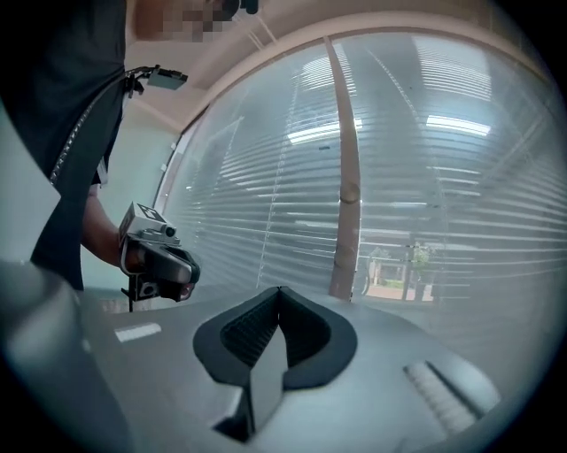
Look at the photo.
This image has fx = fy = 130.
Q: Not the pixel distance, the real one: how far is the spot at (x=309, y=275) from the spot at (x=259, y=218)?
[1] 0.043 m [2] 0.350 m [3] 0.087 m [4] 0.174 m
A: 4
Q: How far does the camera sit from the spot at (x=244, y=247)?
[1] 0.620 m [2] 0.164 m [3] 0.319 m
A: 3
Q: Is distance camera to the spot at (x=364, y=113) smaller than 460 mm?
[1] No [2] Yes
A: 2
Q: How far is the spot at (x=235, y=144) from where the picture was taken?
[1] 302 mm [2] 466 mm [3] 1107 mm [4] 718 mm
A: 2
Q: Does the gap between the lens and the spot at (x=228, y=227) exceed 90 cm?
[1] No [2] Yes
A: 1
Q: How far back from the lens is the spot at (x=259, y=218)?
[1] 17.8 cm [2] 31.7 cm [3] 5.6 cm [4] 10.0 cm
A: 2
